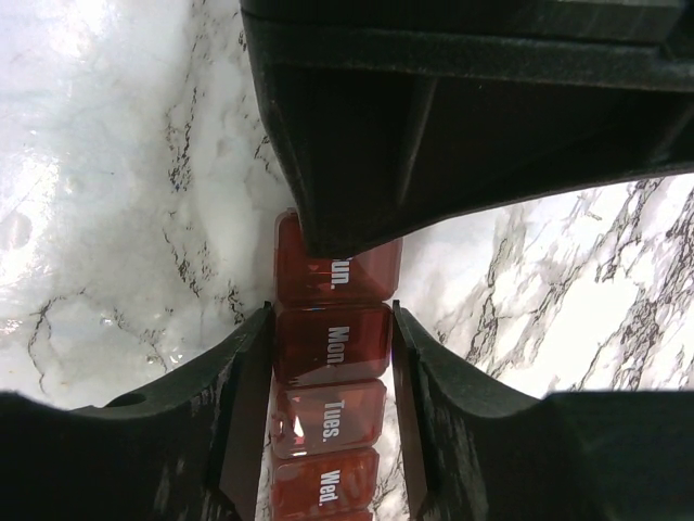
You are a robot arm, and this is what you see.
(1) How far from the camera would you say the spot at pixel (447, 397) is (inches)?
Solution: Looks like 2.9 in.
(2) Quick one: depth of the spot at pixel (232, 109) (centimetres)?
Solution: Roughly 13.1 cm.
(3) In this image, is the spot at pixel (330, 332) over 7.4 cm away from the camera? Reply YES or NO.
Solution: YES
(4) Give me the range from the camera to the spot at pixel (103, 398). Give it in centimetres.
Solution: 14.6 cm.
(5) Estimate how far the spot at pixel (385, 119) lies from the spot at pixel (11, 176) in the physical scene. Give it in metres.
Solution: They're about 0.112 m apart.
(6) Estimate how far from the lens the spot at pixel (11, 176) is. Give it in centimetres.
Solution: It's roughly 12.0 cm from the lens.
